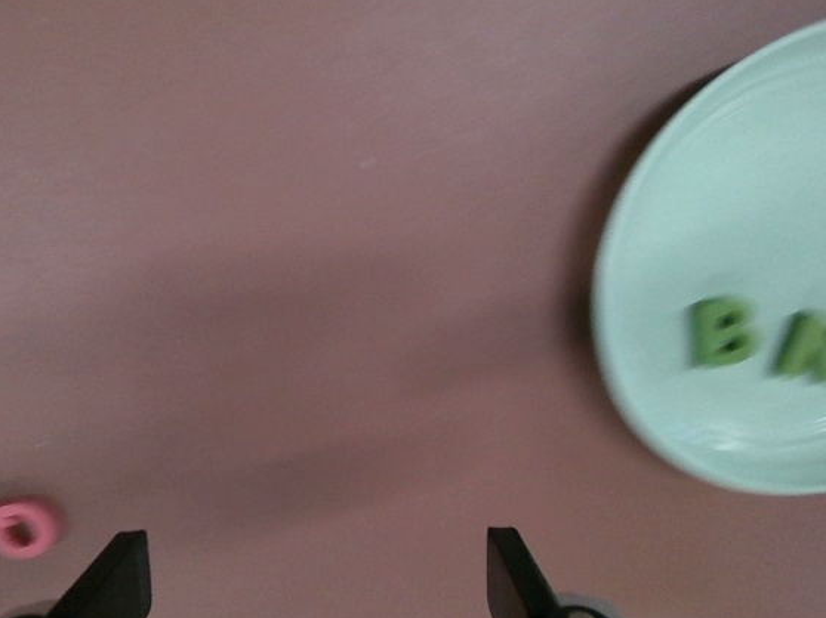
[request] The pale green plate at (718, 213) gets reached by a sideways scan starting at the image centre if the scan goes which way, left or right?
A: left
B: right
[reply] B
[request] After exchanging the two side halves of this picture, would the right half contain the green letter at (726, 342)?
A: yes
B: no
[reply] B
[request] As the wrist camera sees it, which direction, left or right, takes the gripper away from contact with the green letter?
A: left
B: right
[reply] A
